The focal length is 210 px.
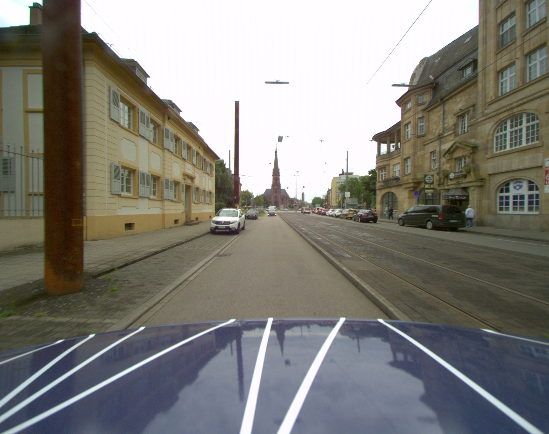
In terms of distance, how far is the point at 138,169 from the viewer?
10.8 m

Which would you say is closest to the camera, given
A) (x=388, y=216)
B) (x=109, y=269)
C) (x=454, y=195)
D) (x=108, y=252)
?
(x=109, y=269)

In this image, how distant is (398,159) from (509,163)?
13618mm

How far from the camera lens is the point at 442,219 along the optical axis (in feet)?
48.8

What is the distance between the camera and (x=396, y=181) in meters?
27.6

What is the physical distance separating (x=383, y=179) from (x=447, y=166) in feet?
37.6

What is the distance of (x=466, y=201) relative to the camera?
18.8 metres

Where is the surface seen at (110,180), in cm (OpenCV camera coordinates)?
(-693, -155, 882)

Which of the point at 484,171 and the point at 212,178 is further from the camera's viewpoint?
the point at 212,178

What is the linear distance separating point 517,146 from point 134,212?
24.4m

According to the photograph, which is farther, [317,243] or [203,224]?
[203,224]

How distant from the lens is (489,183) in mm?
16487

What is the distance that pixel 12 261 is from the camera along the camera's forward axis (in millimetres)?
5664

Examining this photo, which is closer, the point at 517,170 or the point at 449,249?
the point at 449,249

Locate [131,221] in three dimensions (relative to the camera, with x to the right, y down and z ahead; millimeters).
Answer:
(-6985, 210, 10297)

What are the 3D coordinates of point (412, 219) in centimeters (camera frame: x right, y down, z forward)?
(1121, 18, 1761)

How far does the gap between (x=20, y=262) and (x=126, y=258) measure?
2.41m

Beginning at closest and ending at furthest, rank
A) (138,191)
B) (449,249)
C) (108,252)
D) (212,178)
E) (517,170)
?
(108,252), (449,249), (138,191), (517,170), (212,178)

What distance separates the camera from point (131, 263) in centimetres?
610

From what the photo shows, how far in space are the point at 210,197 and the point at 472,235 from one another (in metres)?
22.7

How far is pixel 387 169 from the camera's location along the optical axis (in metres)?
30.2

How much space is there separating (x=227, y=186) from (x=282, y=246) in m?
24.3

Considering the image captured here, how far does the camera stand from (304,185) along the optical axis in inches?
1644
